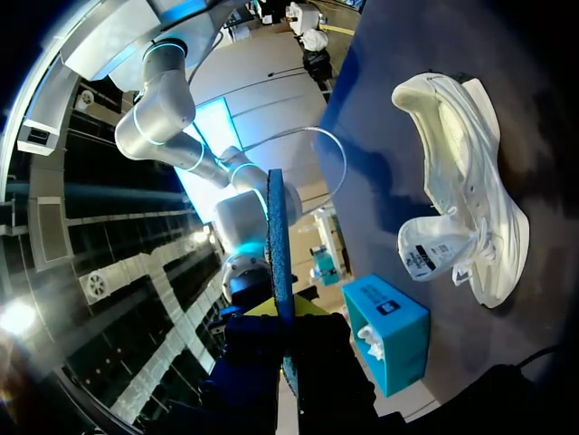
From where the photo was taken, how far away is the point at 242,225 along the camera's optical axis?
341mm

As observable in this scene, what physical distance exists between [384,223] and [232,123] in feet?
4.759

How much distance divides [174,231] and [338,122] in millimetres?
5577

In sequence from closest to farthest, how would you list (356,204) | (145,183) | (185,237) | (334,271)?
(356,204) → (334,271) → (145,183) → (185,237)

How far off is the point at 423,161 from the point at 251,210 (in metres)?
0.328

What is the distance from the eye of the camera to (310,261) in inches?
97.09

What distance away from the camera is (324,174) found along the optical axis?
929 mm

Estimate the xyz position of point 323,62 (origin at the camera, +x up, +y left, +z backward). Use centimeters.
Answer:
(181.0, -40.1, -158.1)

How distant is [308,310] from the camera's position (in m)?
0.090

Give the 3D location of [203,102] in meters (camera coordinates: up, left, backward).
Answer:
(1.482, 1.058, -1.878)

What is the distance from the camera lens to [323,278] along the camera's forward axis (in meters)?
1.860

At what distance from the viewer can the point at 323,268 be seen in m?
1.864

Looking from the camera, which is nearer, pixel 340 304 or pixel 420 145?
pixel 420 145

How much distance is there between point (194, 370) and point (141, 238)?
3551 millimetres

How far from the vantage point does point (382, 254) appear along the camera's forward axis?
561mm

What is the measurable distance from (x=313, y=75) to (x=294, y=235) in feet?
6.619

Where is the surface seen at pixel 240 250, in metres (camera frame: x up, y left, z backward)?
(-0.054, 0.091, -0.353)

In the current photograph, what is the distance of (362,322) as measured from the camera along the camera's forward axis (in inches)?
27.00

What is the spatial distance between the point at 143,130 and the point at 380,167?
1.763 ft

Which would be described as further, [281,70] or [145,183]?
[145,183]

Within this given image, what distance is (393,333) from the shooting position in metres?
0.330

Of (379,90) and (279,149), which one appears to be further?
(279,149)

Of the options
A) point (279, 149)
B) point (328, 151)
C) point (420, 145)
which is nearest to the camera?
point (420, 145)
